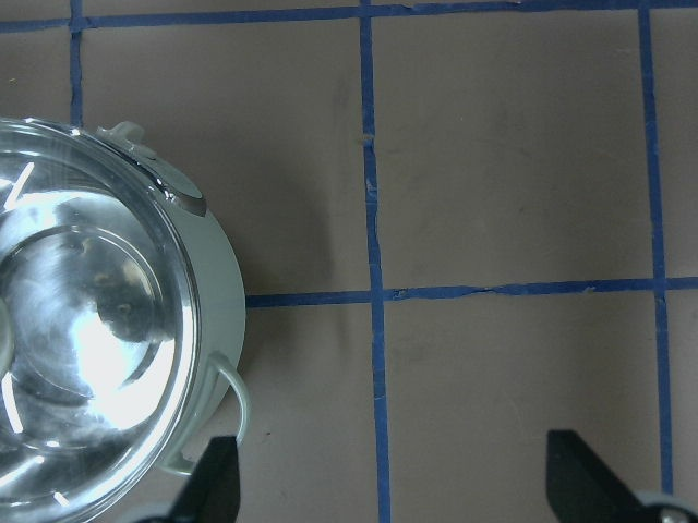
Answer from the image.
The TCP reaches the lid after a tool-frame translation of 7.8 inches to the left, 0.3 inches up and 8.3 inches forward.
